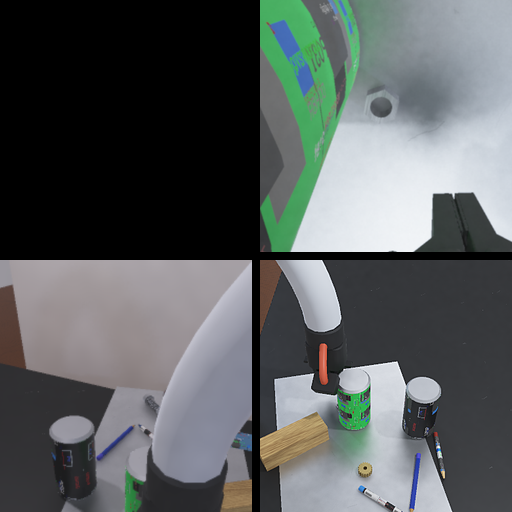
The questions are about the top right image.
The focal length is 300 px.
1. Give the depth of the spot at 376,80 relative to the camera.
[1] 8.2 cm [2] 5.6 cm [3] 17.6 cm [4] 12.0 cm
4
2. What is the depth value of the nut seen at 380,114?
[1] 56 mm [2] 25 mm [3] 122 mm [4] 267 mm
3
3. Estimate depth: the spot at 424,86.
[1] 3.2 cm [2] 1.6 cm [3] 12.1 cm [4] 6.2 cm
3
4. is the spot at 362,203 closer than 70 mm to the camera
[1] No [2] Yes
1
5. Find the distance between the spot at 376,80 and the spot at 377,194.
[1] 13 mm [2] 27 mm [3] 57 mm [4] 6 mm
3
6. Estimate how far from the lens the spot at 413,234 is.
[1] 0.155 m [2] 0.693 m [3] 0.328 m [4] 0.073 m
1
